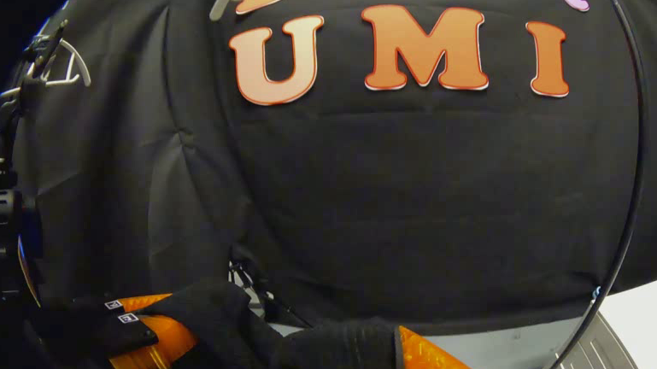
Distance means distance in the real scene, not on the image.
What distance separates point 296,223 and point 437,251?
495 mm

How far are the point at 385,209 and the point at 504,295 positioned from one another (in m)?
0.65

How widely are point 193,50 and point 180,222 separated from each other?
2.238 feet

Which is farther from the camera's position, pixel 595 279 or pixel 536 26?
pixel 595 279

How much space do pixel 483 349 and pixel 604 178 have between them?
95.9cm

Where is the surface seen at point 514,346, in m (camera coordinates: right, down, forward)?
(0.780, 0.812, 0.782)

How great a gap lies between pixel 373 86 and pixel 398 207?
0.43 m

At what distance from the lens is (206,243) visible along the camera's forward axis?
90.7 cm

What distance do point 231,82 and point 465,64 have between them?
0.76 metres

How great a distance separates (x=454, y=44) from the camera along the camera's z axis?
654 mm

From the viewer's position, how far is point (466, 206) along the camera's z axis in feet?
2.52

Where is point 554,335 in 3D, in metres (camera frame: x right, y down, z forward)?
(1.006, 0.796, 0.743)

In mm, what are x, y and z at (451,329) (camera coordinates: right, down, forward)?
(513, 724, 947)

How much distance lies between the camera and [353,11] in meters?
0.70

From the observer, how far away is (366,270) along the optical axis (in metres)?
0.92

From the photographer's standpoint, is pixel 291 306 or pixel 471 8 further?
pixel 291 306

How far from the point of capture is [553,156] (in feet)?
2.14

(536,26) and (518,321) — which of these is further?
(518,321)

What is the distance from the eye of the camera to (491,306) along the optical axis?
2.836 ft

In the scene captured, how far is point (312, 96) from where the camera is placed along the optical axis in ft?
2.61

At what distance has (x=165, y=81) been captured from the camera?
78.0 cm
